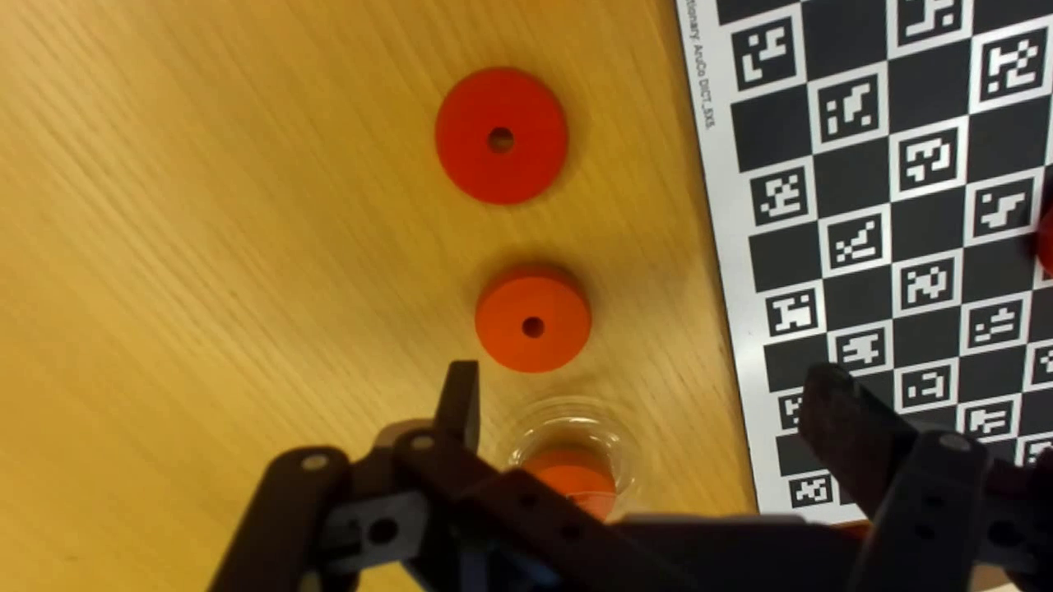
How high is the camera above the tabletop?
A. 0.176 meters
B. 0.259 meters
A

